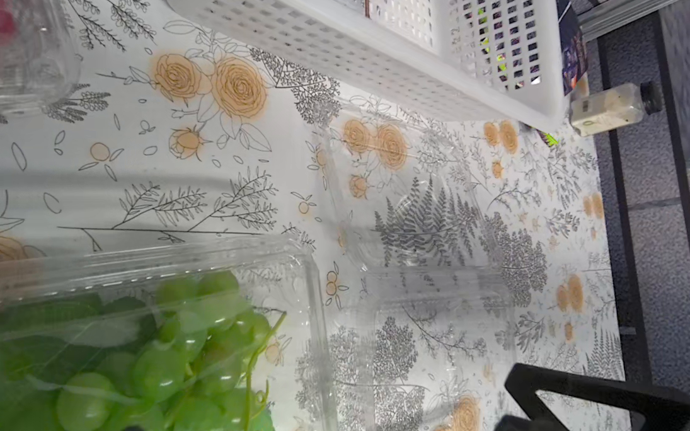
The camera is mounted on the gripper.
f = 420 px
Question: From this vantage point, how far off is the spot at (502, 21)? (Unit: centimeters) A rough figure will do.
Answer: Approximately 40 cm

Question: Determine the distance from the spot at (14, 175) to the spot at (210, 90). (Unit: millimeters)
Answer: Approximately 115 mm

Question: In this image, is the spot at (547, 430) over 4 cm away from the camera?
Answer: Yes

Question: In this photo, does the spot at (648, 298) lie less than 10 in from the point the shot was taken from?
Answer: No

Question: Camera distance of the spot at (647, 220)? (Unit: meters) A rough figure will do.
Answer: Approximately 0.70 m

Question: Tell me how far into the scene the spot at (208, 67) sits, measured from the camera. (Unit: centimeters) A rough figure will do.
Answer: Approximately 27 cm

